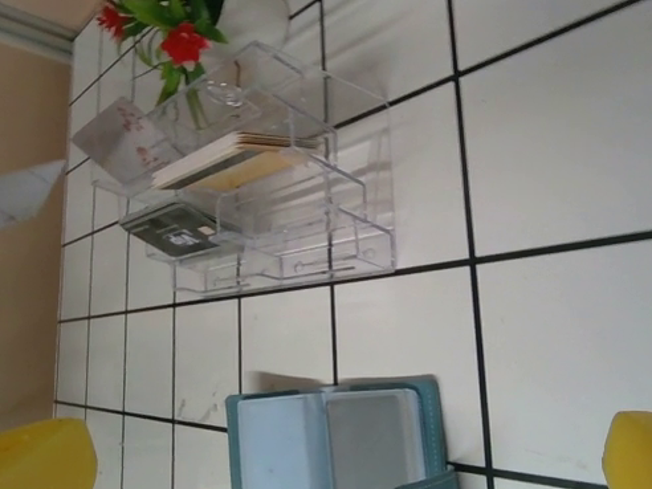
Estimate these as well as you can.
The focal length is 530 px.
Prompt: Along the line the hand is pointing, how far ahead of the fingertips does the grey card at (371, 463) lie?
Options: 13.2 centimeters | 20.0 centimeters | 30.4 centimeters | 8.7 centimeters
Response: 13.2 centimeters

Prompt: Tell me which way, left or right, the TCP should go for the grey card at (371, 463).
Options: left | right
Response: right

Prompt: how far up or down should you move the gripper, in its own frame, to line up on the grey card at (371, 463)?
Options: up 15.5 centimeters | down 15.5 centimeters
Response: down 15.5 centimeters

